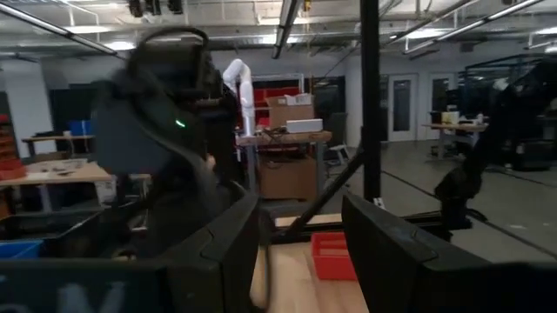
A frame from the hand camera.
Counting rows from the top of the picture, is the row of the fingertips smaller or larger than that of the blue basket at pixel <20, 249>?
smaller
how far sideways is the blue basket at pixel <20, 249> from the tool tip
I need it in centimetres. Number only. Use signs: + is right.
-31.4
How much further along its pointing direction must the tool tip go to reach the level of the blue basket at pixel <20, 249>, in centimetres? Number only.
17.2
